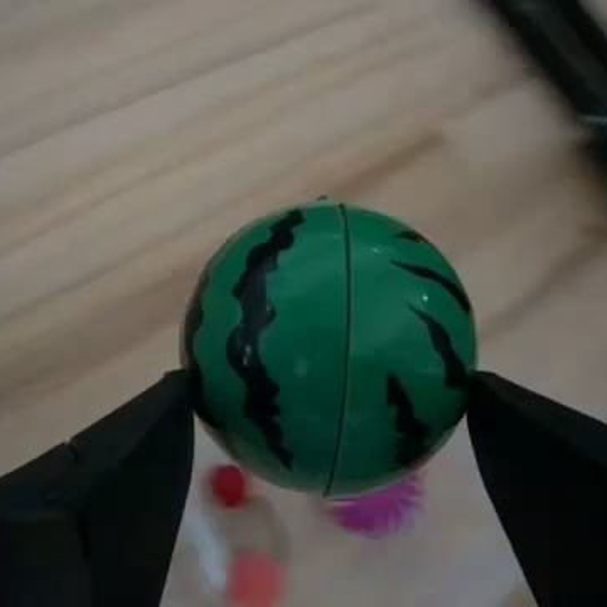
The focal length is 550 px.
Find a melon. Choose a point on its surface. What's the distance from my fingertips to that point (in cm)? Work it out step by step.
Where the fingertips would meet: pixel (334, 404), depth ≈ 11.0 cm
Melon: pixel (327, 348), depth ≈ 8.9 cm
Forward = object depth - fingertip depth = 8.9 - 11.0 = -2.1 cm
Right of the fingertips ≈ -0.3 cm
Down from the fingertips ≈ -1.3 cm
Straight-line distance = sqrt(forward^2 + right^2 + down^2) = sqrt((-2.1)^2 + (-0.3)^2 + (-1.3)^2) = 2.5 cm
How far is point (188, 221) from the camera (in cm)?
34.7
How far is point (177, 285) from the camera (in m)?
0.333
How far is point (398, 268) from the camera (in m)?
0.096
